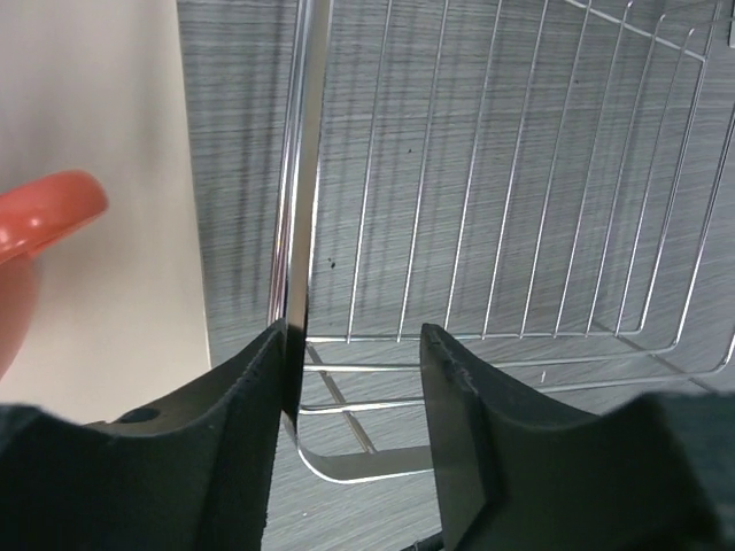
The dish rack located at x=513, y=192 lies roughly 18.1 cm from the fingertips.
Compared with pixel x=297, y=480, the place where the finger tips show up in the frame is higher.
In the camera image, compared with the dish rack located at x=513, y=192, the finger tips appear lower.
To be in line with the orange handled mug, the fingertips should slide 7.4 cm to the left.
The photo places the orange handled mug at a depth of 10.5 cm.
